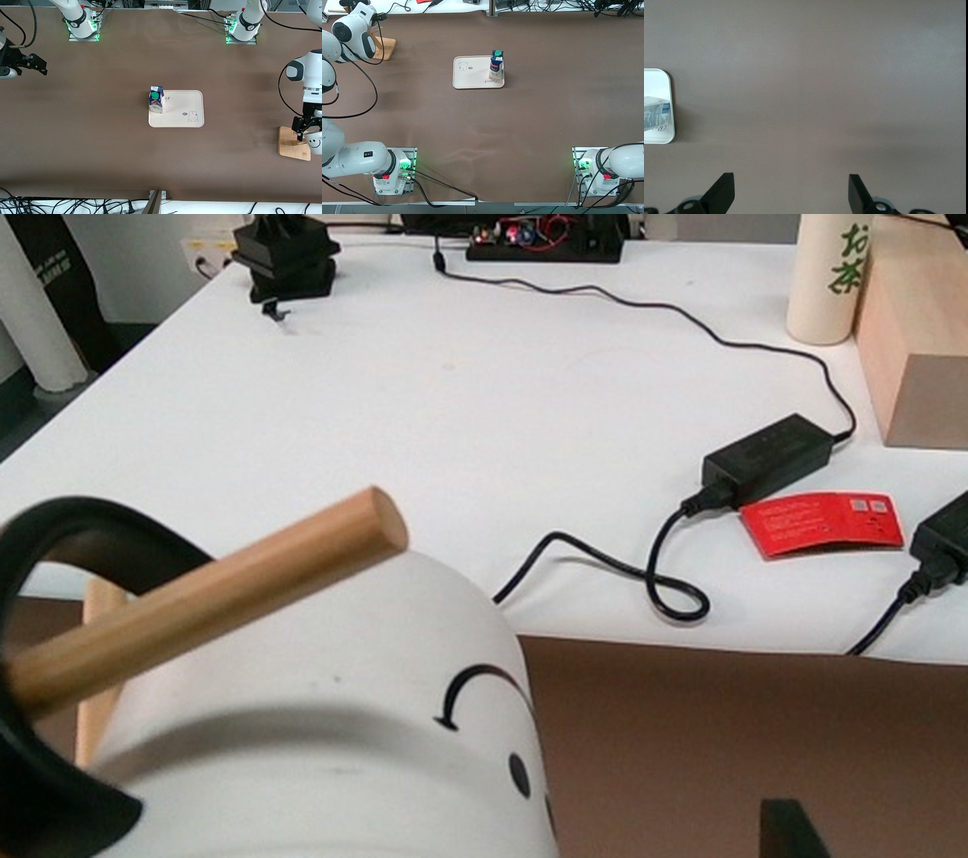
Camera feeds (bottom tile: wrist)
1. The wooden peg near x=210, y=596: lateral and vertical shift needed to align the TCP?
Left 39 millimeters / up 57 millimeters.
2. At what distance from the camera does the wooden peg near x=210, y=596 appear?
105 millimeters.
